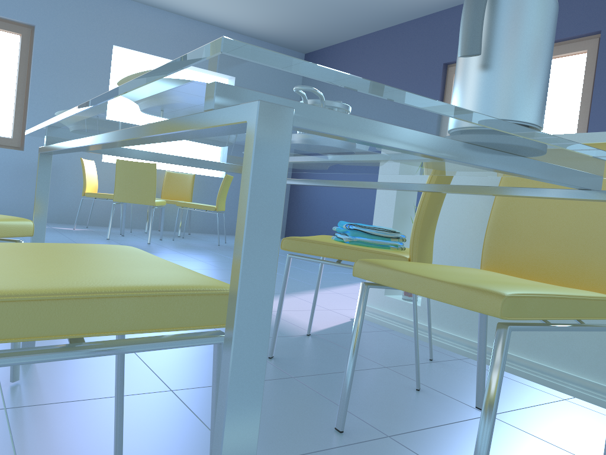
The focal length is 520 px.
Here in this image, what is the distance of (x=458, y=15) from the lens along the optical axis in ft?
16.1

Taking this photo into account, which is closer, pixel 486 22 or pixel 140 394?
pixel 486 22

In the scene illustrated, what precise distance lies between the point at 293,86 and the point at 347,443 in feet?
2.86

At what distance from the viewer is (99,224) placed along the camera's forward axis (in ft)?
19.0

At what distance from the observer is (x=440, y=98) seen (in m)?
5.04

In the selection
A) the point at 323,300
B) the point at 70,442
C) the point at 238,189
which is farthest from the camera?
the point at 238,189

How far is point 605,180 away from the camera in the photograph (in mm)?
1109

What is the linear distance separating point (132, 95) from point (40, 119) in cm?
550

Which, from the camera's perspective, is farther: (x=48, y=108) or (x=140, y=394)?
(x=48, y=108)

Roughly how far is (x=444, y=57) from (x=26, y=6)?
13.6ft

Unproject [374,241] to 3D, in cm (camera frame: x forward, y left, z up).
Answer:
(161, -22, -4)

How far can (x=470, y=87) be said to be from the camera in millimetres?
657

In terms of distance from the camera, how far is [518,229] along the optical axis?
1.25 meters

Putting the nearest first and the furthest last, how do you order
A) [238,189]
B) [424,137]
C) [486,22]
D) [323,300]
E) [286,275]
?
[424,137]
[486,22]
[286,275]
[323,300]
[238,189]

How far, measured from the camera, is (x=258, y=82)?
436mm

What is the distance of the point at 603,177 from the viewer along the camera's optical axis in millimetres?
836

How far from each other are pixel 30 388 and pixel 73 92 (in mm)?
5016

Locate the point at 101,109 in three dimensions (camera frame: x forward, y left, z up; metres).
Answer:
(0.70, 0.27, 0.16)

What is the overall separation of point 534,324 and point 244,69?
2.32ft

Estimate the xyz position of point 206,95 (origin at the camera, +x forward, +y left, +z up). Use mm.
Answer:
(465, 85, 117)

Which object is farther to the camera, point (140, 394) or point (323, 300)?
point (323, 300)

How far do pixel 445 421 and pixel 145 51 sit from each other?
5.63 metres

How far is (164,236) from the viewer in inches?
217
